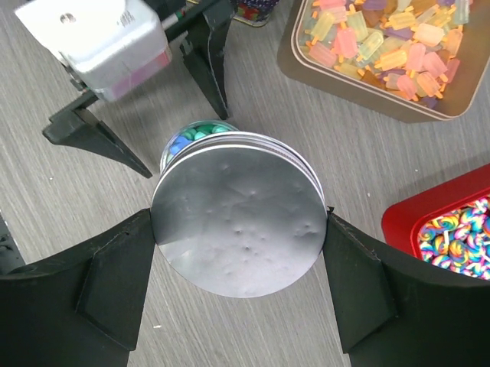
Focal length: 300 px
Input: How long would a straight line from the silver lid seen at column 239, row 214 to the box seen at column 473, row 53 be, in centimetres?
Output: About 31.7 centimetres
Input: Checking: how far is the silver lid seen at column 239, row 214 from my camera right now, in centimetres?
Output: About 13.3 centimetres
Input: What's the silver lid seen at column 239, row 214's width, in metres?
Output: About 0.079 metres
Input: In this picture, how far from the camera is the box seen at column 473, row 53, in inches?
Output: About 11.7 inches
